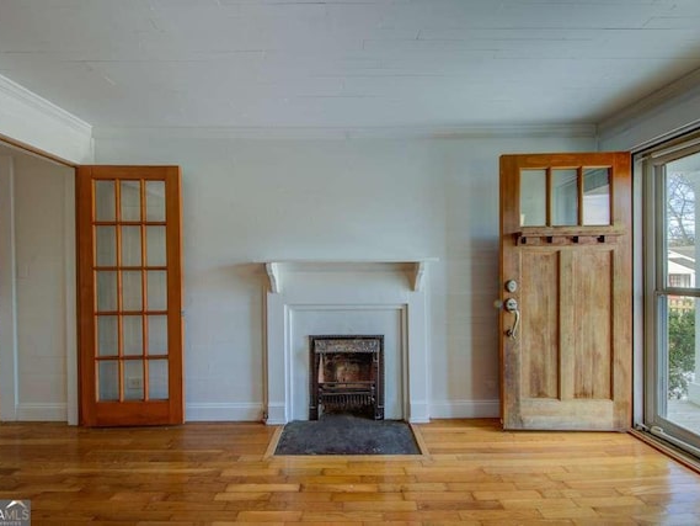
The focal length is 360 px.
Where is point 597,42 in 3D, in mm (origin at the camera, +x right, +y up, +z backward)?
(1220, 1088, -1803)

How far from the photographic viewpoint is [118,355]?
9.25ft

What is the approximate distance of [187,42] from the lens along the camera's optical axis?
5.74 ft

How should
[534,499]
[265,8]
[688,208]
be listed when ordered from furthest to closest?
[688,208] > [534,499] > [265,8]

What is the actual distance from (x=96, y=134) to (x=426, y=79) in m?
2.56

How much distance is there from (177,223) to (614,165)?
10.7 ft

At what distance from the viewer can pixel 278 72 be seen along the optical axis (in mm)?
2030

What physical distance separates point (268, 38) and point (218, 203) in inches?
58.1

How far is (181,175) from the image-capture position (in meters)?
2.85

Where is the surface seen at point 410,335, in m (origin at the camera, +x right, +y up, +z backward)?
(0.48, -0.58, -2.91)

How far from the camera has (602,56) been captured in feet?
6.31

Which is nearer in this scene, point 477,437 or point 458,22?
point 458,22

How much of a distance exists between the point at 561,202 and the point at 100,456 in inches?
145

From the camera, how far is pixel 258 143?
289 centimetres

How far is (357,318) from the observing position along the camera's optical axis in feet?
9.62

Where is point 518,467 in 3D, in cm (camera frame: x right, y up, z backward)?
(104, -126, -225)

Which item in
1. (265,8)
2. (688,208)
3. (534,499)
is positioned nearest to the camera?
(265,8)

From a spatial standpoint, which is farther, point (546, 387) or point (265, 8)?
point (546, 387)

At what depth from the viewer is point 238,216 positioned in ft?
9.52

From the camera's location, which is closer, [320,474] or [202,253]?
[320,474]

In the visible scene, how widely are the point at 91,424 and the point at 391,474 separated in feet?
7.64

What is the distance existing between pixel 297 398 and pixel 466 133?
251 cm

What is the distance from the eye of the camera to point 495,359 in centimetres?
295
